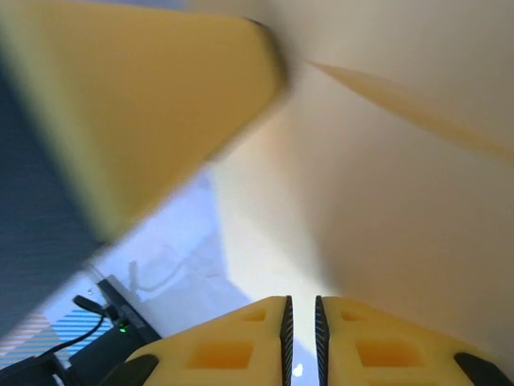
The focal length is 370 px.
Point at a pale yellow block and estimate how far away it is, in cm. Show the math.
Position in the image: (137, 93)
Endpoints: (39, 127), (235, 18)
Span in the image = √((235 - 39)² + (127 - 18)²) = 224 px
Actual span ≈ 3.4 cm
Distance = focal length × actual span / span in the image = 370 × 3.4 / 224 = 5.6 cm
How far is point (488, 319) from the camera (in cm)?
6.5
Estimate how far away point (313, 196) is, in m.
0.085
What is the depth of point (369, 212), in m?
0.074
